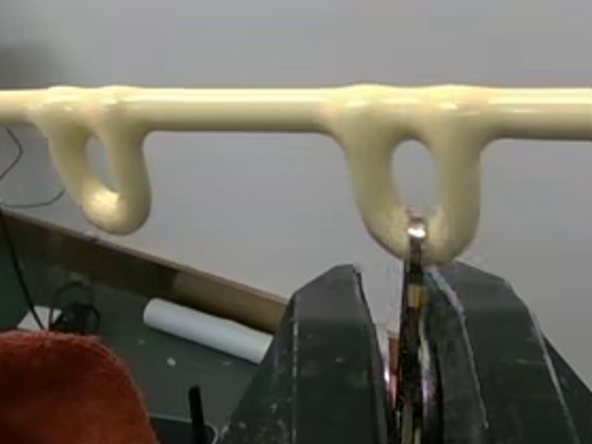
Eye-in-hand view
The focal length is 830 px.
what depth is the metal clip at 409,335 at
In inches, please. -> 3.5 inches
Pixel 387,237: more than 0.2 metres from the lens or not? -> No
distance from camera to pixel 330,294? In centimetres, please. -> 8.5 centimetres
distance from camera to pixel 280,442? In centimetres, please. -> 6.7 centimetres
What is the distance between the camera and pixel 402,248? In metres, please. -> 0.094 metres
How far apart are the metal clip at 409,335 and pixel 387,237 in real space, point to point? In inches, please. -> 0.5 inches
